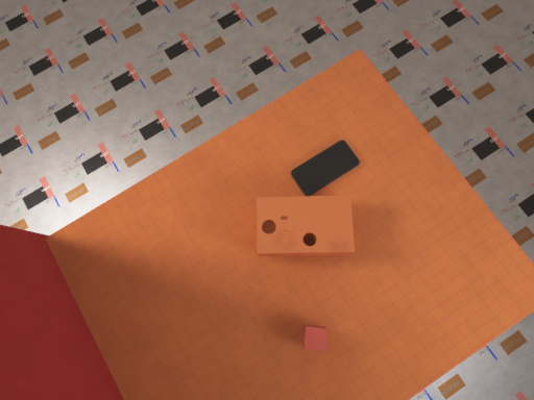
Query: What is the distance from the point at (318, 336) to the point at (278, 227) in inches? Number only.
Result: 9
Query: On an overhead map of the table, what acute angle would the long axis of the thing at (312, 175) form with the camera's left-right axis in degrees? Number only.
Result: 32
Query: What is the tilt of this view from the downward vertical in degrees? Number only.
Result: 13
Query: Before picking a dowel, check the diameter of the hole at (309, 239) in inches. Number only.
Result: 1
